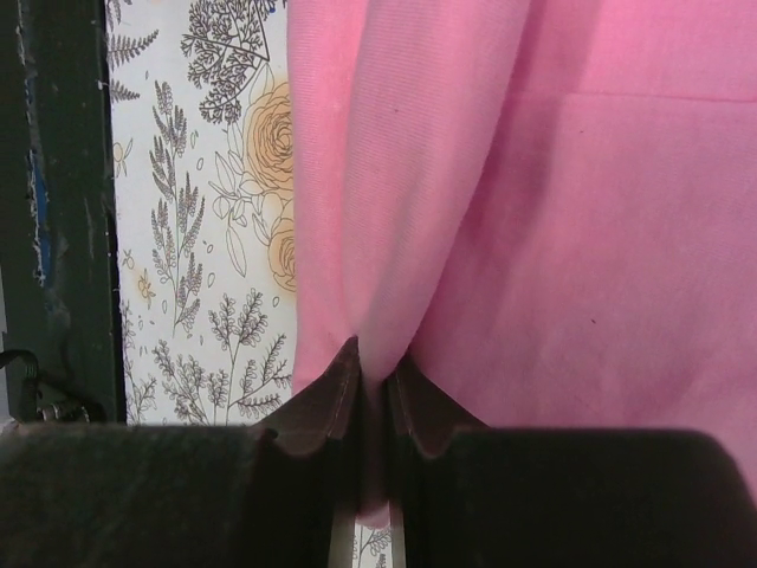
Would the gripper have to move left or right to meet the pink cloth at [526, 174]? right
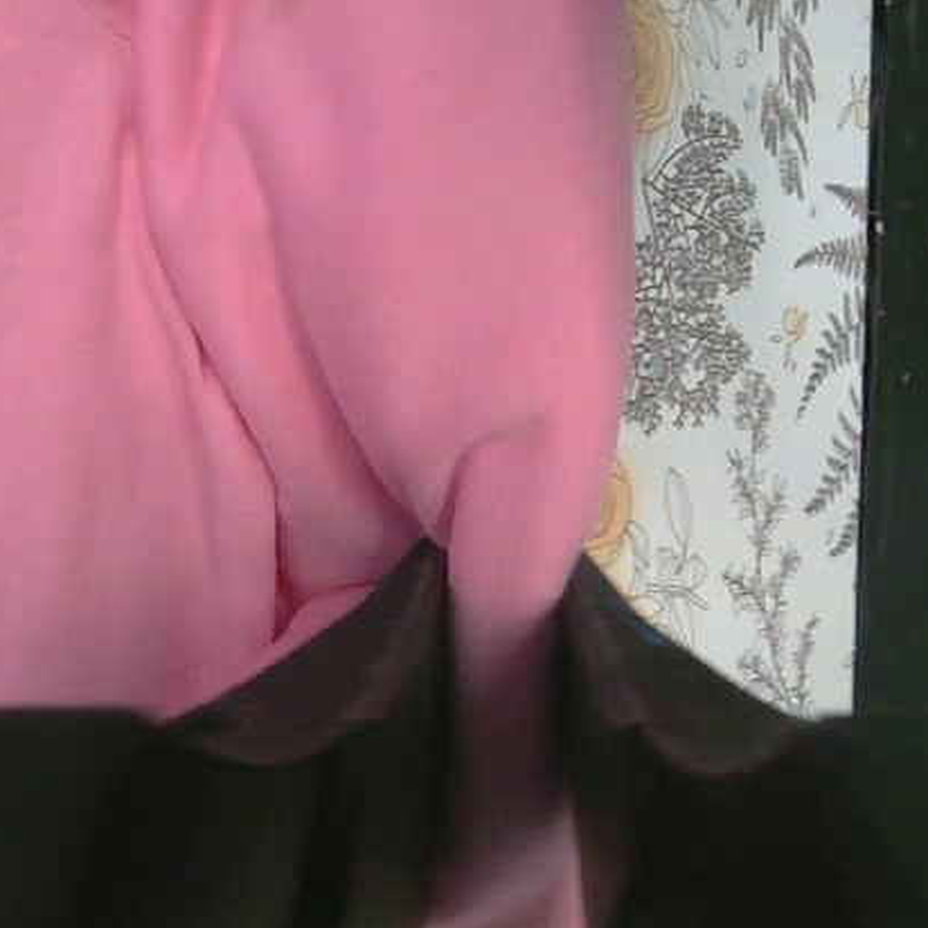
Would the gripper have to move left or right to meet the pink cloth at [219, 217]? left
